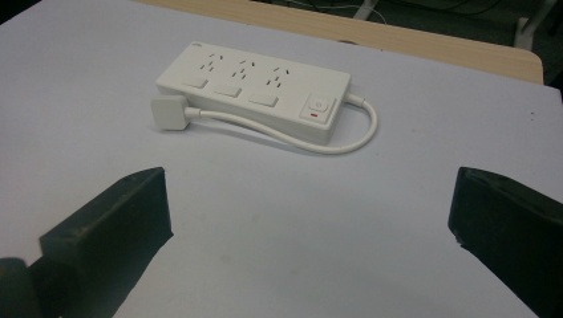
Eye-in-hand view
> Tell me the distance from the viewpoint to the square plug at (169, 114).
I'd say 12.2in.
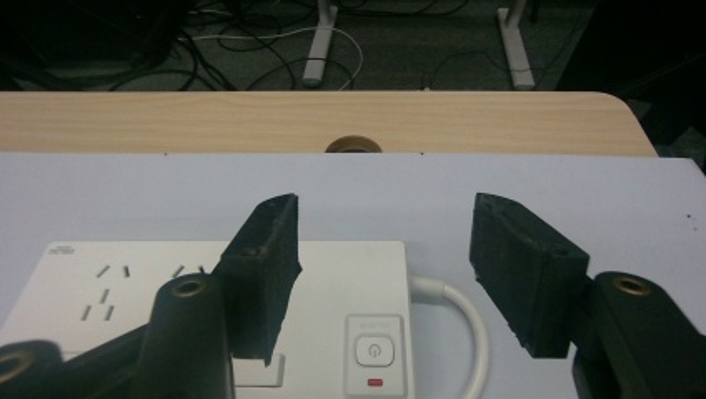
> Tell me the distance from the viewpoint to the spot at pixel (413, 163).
I'd say 10.6in.
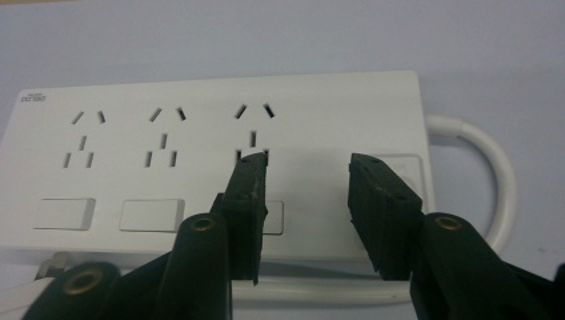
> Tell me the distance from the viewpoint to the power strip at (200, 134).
I'd say 5.5in.
